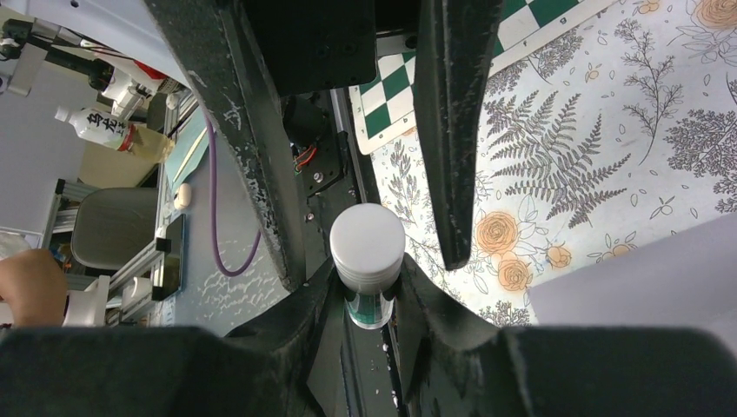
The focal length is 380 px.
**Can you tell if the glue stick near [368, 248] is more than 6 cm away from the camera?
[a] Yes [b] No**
[a] Yes

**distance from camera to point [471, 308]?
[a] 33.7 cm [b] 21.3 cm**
[a] 33.7 cm

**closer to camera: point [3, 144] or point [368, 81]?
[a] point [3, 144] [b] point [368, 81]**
[b] point [368, 81]

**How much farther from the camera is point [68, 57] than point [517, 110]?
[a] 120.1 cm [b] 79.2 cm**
[b] 79.2 cm

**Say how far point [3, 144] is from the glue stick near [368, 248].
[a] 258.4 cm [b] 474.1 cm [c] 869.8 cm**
[a] 258.4 cm

